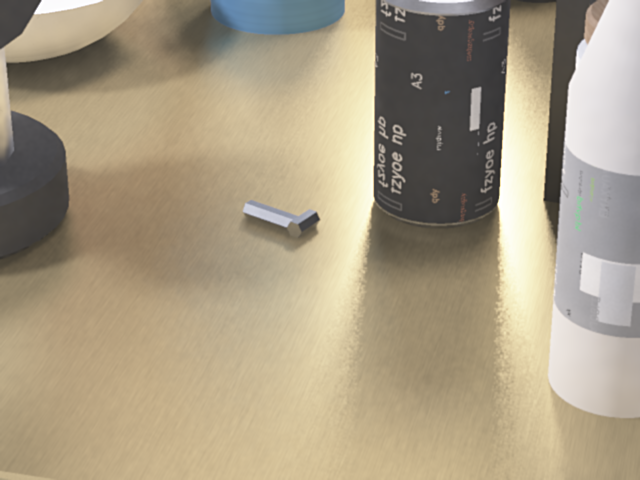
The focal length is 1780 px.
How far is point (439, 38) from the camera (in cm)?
84.7
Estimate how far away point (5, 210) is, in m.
0.860
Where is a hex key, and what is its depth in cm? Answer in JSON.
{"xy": [282, 218], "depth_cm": 89.7}
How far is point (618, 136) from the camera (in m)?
0.694
